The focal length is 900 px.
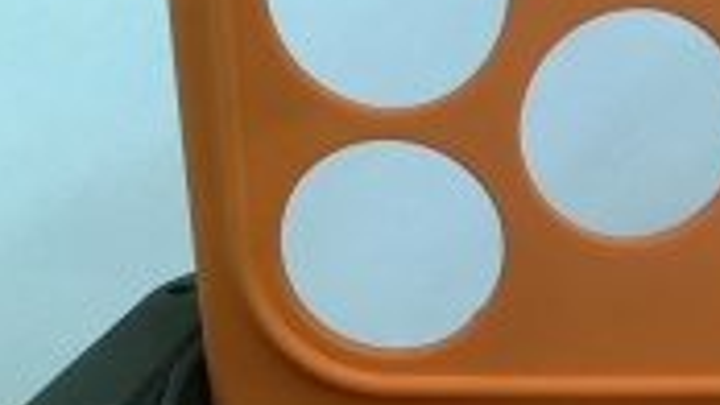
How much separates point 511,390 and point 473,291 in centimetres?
21.5

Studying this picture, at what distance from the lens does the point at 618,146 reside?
33.8 cm

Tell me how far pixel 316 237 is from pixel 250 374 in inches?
8.59

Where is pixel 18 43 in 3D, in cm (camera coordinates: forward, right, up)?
(34.0, -11.4, 5.3)

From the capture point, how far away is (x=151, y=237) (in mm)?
289

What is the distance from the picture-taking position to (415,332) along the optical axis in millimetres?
274

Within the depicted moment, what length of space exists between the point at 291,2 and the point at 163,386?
31.1 centimetres

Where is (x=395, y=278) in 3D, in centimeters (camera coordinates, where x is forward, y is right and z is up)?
(28.7, 1.2, -2.5)

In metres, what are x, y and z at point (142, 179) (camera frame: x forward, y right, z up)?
(0.304, -0.067, 0.006)

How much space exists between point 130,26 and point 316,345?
297 mm

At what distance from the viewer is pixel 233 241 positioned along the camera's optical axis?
73mm

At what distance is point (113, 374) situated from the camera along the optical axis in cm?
7.7

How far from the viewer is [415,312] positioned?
279 mm

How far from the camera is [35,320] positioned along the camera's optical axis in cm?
26.6

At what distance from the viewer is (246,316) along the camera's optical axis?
76 millimetres

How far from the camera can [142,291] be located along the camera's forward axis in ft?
0.902
